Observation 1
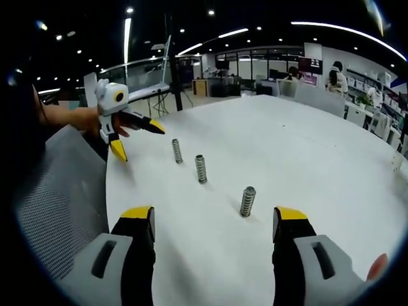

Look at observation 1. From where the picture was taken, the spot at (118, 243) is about 1.6 in away.
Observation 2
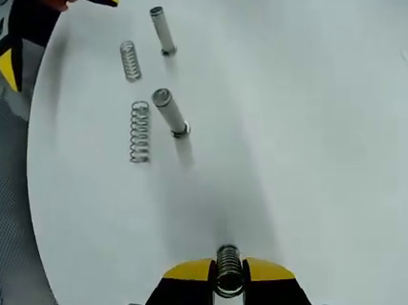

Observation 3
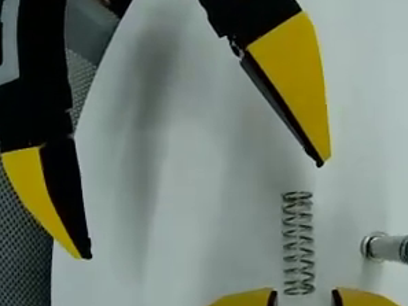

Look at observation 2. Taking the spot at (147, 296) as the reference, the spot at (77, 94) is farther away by 2.3 in.
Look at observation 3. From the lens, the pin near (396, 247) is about 3.1 in away.
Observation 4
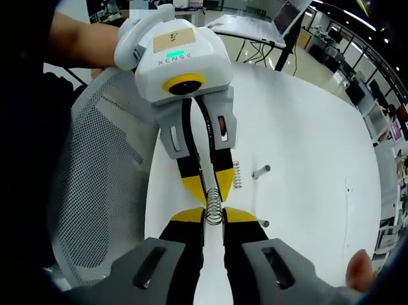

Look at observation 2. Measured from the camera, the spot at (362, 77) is 6.7 in away.
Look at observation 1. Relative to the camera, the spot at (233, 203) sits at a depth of 8.0 in.
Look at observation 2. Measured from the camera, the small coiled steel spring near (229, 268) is 4.1 in away.
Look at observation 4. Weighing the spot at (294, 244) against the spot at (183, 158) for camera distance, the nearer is the spot at (183, 158).
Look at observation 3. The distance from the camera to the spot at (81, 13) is 8.6 in.
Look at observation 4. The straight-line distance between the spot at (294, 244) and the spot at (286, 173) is 6.8 in.
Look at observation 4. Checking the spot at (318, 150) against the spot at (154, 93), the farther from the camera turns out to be the spot at (318, 150).
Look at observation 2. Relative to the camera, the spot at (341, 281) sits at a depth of 4.7 in.
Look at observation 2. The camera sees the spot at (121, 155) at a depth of 6.5 in.
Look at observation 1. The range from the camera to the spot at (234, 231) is 6.3 in.
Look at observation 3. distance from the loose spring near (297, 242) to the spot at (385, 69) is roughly 4.7 in
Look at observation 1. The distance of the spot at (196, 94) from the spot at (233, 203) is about 221.7 in.
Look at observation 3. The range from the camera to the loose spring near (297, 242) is 5.2 in.
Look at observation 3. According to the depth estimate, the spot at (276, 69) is 3.2 in from the camera.
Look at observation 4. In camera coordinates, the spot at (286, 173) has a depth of 10.4 in.
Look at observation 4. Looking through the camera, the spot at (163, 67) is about 2.3 in away.
